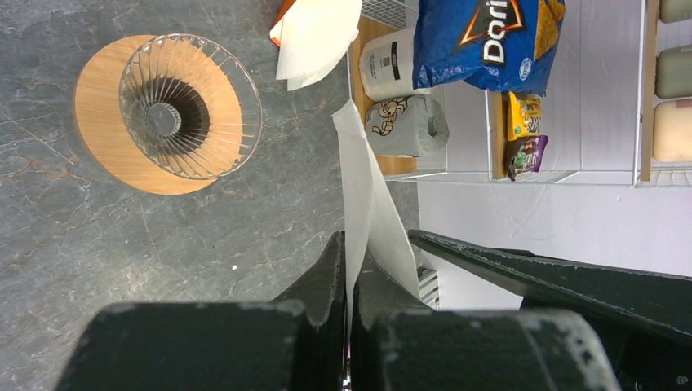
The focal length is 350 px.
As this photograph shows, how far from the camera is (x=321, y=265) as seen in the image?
0.105 meters

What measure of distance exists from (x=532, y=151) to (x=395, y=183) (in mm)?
285

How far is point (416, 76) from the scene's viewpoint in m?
0.458

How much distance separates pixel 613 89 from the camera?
1.871 feet

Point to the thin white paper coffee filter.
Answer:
(371, 212)

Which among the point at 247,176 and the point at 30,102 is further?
the point at 247,176

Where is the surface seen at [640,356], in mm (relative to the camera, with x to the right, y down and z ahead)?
(111, 62, 134)

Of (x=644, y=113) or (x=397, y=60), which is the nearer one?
(x=644, y=113)

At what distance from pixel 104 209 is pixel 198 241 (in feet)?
0.356

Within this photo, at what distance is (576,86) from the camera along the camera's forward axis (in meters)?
0.598

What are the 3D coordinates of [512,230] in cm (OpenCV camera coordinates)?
(33.5, 7.3, 73.4)

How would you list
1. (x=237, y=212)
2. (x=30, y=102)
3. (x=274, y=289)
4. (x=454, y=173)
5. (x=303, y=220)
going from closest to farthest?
1. (x=30, y=102)
2. (x=237, y=212)
3. (x=274, y=289)
4. (x=303, y=220)
5. (x=454, y=173)

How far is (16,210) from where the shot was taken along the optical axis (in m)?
0.313

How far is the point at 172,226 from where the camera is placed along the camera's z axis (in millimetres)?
412

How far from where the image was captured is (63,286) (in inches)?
13.33

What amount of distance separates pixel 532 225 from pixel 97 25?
0.750 metres

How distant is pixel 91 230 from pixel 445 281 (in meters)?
0.742

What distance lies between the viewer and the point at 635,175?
38.5cm
